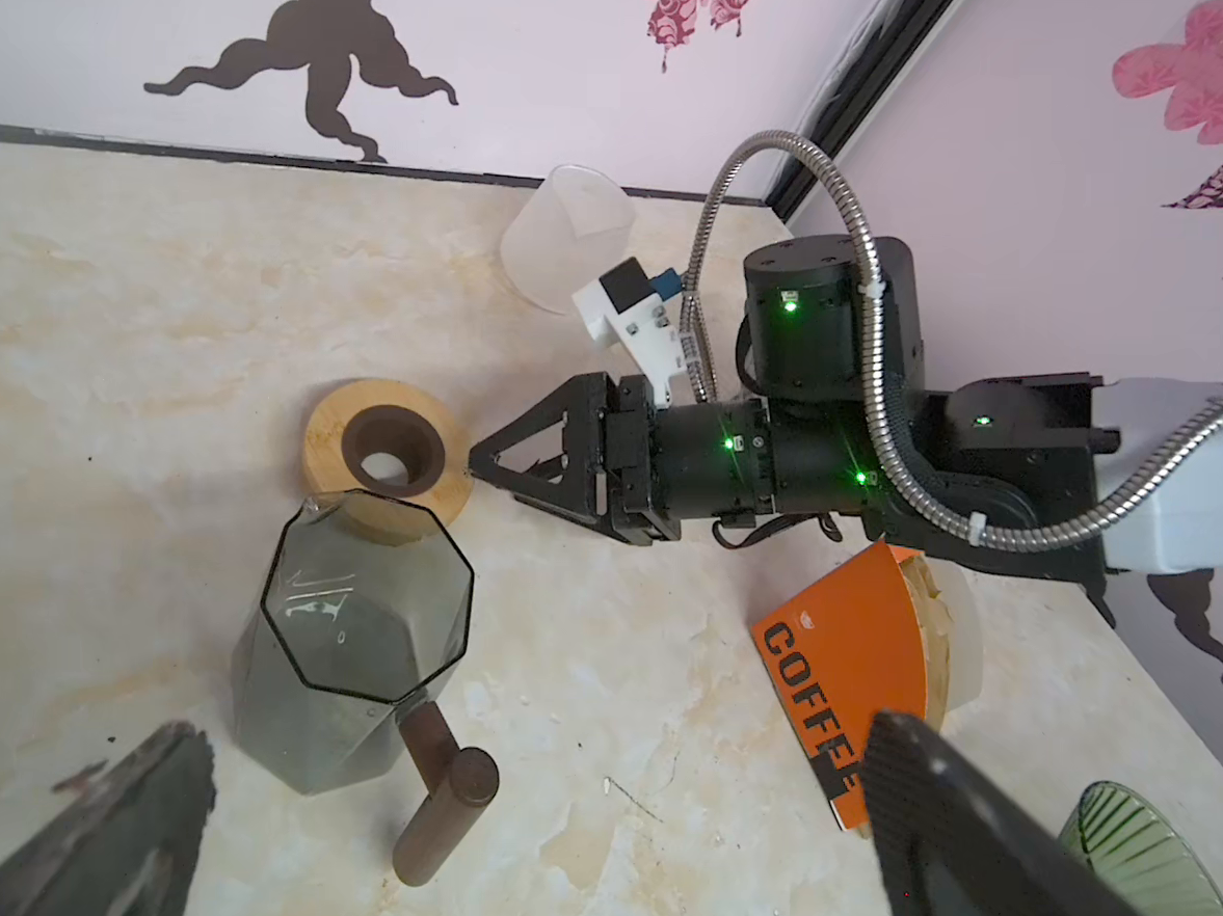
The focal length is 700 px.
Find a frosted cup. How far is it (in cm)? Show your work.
Location: (565, 239)
Edges: (520, 293), (613, 182)
Span in the image = sqrt((613 - 520)**2 + (293 - 182)**2) = 145 px
Actual span ~ 11.2 cm
Depth = focal length * actual span / span in the image = 700 * 11.2 / 145 = 54.1 cm
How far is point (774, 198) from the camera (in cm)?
93.0
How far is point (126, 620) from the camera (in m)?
0.319
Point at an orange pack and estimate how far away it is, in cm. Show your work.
Location: (856, 646)
Edges: (792, 725), (976, 633)
Span in the image = sqrt((976 - 792)**2 + (725 - 633)**2) = 206 px
Actual span ~ 11.4 cm
Depth = focal length * actual span / span in the image = 700 * 11.4 / 206 = 38.7 cm
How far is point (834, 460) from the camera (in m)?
0.321
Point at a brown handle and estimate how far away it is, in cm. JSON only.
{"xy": [461, 776], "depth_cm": 24.5}
